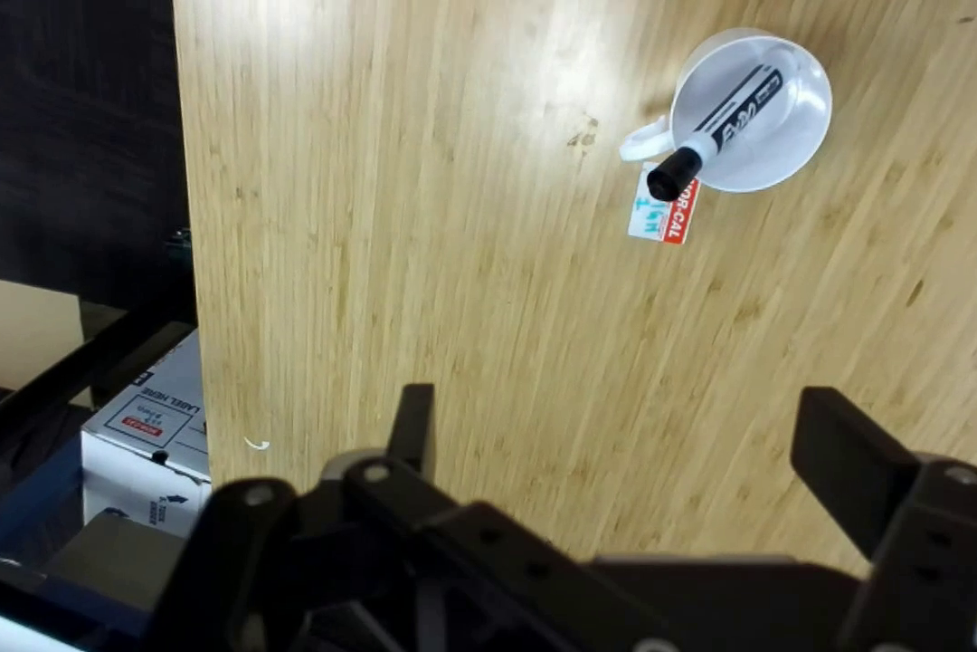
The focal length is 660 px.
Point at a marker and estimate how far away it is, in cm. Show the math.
Location: (720, 131)
Opposite edges: (653, 196), (790, 55)
Span in pixels = √((790 - 653)² + (196 - 55)²) = 197 px
True span ≈ 9.4 cm
Depth = focal length × true span / span in pixels = 660 × 9.4 / 197 = 31.5 cm
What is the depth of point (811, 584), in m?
0.092
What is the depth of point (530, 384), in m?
0.524
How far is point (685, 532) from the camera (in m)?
0.564
